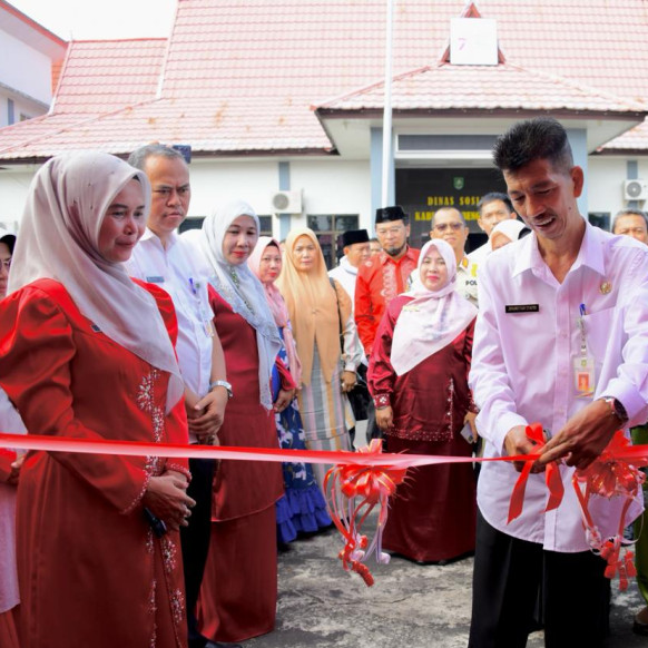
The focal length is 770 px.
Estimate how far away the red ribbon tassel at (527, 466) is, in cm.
218.0
